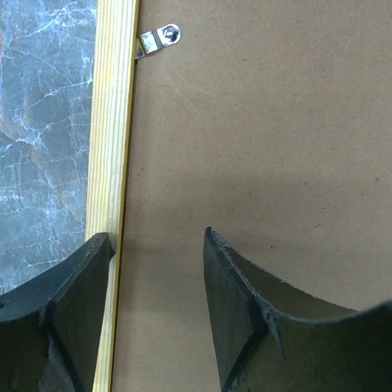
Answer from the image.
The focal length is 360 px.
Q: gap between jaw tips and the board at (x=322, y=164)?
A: 7.8 cm.
